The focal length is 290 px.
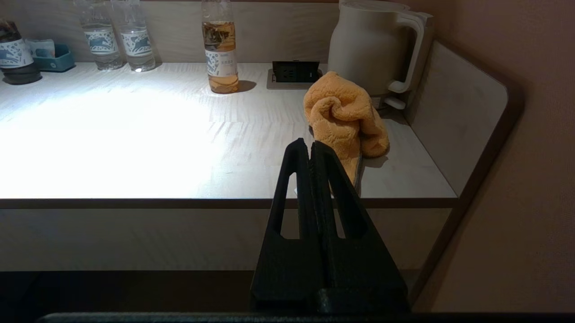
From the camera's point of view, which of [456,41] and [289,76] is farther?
[289,76]

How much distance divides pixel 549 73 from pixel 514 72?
4.2 cm

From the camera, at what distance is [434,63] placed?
0.44 metres

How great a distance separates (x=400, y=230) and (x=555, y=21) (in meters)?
0.30

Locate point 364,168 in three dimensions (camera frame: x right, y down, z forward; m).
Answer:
(0.117, 0.008, 0.437)

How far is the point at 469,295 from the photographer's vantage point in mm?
413

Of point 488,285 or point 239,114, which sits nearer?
point 488,285

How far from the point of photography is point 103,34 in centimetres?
69.7

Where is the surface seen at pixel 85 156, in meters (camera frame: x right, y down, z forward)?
(-0.314, -0.010, 0.450)

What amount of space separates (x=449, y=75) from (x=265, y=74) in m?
0.44

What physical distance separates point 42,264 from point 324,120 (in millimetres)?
493

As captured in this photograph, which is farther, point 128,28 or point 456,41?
point 128,28

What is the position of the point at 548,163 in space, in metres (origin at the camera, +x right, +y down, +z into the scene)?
(0.263, 0.000, 0.288)

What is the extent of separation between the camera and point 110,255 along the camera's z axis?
1.469ft

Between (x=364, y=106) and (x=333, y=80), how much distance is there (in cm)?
7.7

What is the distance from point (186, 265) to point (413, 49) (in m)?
0.52

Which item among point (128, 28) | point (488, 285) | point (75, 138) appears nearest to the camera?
point (488, 285)

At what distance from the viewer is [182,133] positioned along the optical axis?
0.51 metres

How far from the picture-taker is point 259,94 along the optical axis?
0.64 m

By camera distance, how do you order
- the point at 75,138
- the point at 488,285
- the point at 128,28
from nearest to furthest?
the point at 488,285, the point at 75,138, the point at 128,28

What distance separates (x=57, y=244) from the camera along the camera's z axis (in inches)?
16.88

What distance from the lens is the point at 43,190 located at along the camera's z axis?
38.7 centimetres

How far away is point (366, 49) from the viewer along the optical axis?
1.587 feet
